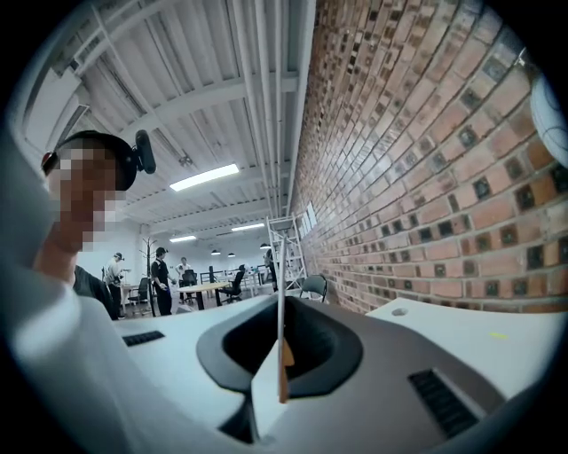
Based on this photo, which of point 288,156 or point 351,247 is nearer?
point 351,247

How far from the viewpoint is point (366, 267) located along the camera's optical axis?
0.687 meters

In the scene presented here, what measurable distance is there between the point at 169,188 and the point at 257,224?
9.278 ft

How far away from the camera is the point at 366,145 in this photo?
502 mm

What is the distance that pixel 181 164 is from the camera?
4.911 ft

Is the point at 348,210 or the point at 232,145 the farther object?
the point at 232,145

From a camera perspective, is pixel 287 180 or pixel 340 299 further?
pixel 287 180

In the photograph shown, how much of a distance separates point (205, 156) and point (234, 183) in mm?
791

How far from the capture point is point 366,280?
69.5 cm

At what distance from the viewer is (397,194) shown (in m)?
0.413

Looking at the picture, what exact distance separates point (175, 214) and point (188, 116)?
3.558 metres

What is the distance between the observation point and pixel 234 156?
227.5cm

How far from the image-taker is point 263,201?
4.145 metres

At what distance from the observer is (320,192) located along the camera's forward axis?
122.2cm

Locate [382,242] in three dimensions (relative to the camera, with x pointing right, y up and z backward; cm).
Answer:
(45.8, -7.3, -53.4)

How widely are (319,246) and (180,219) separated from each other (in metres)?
4.742

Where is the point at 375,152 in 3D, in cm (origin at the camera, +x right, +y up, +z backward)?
(39.4, 31.5, -46.4)
